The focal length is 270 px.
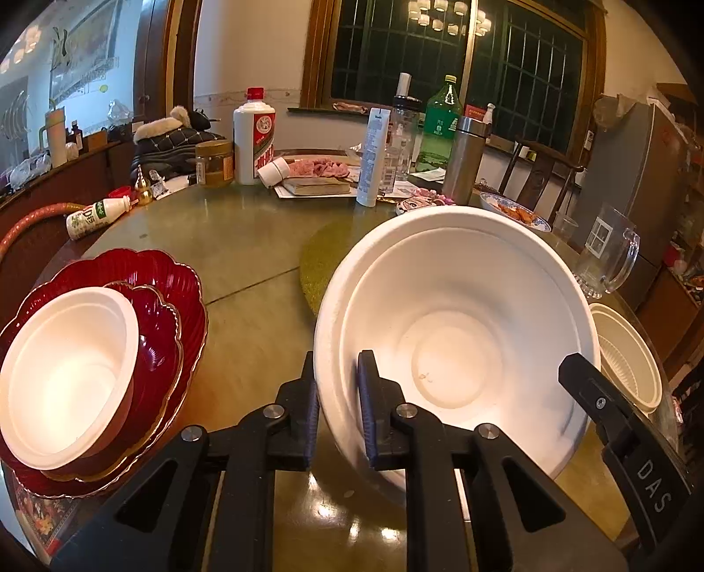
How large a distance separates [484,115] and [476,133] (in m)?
1.250

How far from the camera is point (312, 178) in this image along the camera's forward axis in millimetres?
466

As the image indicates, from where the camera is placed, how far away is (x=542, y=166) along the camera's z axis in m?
0.989

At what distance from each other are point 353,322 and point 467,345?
8.3 cm

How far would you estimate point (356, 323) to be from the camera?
0.129 meters

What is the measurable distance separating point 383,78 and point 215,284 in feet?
5.704

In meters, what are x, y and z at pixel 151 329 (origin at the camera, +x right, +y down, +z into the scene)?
(-0.134, 0.029, 0.159)

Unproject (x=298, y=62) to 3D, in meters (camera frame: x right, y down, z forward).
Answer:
(-0.243, -1.360, 1.195)

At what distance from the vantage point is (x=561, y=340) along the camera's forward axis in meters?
0.120

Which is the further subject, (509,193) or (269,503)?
(509,193)

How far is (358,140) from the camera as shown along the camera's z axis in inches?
58.00

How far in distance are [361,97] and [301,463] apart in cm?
186.3

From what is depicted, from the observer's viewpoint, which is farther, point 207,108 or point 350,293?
point 207,108

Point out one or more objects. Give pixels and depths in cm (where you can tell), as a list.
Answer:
- bench (247, 273): 29.7 cm
- smaller white bowl (66, 374)

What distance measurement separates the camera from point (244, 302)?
0.262m

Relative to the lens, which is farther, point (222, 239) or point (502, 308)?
point (222, 239)

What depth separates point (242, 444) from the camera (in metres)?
0.062

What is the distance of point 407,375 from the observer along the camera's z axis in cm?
14.8
